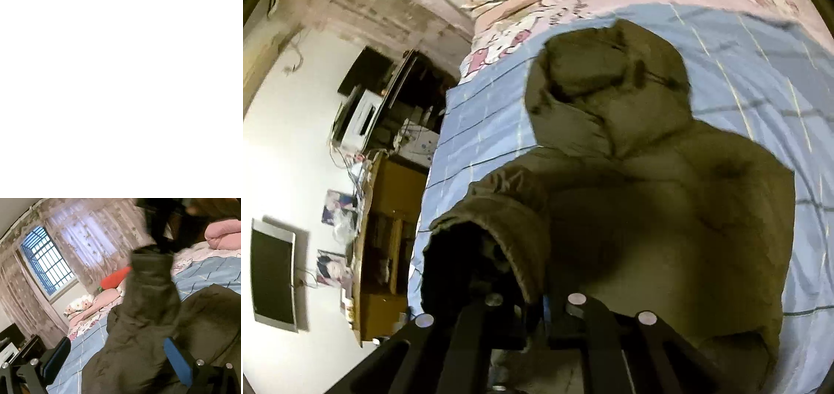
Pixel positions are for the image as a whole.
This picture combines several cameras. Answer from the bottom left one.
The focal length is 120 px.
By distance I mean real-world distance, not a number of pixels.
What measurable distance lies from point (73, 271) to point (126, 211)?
1194mm

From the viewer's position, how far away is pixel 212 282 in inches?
16.50

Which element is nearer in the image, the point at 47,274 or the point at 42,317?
the point at 42,317

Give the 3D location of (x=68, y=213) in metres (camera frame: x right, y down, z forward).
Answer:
(-0.734, -1.204, 1.282)

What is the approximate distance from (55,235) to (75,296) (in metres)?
0.941

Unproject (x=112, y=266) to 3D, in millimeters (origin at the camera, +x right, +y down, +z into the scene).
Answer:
(-101, -395, 1570)

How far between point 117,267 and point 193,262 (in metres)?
1.023

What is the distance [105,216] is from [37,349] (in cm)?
219.2

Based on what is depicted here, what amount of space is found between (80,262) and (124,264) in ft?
1.923

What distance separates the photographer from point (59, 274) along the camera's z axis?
216.7cm

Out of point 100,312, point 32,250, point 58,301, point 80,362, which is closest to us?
point 80,362

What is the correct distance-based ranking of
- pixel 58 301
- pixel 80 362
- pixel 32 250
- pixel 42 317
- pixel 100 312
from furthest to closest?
pixel 32 250 > pixel 58 301 > pixel 42 317 > pixel 100 312 > pixel 80 362

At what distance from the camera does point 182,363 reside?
6.9cm

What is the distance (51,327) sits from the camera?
1.409 m

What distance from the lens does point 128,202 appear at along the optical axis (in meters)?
1.433

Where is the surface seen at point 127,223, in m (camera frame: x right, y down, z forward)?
(0.103, -1.066, 1.501)

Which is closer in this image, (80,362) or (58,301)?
(80,362)

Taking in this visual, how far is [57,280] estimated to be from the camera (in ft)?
7.139

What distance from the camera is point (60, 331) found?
147.7 centimetres

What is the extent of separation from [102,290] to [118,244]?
677mm

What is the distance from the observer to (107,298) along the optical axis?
4.102 feet

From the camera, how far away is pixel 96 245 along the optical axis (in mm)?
1473
